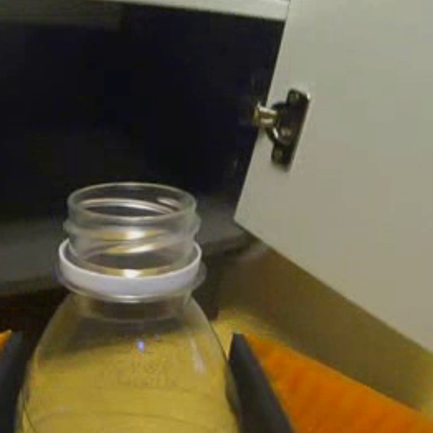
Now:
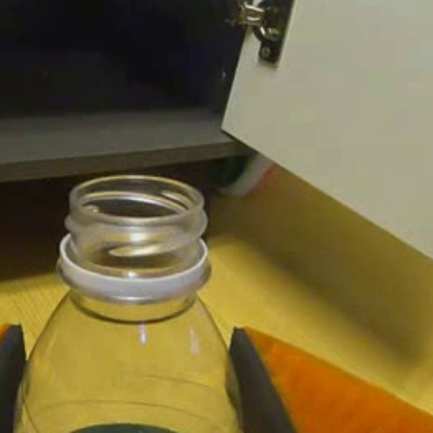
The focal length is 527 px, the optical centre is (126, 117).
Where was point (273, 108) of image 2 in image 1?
[285, 205]
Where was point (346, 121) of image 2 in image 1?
[355, 226]
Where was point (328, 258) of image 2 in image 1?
[334, 325]
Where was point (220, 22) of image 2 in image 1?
[233, 120]
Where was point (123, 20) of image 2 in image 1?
[135, 97]
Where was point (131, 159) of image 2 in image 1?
hidden
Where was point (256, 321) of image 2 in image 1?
hidden
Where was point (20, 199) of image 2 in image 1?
hidden
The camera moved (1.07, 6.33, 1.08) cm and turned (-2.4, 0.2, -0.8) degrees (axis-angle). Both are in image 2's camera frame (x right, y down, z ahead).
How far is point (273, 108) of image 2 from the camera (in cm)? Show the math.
Match in image 1: (285, 205)
Lens distortion: too large to triangulate
Depth ≈ 34.0 cm
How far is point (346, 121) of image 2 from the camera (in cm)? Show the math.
Match in image 1: (355, 226)
Lens distortion: too large to triangulate
Depth ≈ 29.1 cm
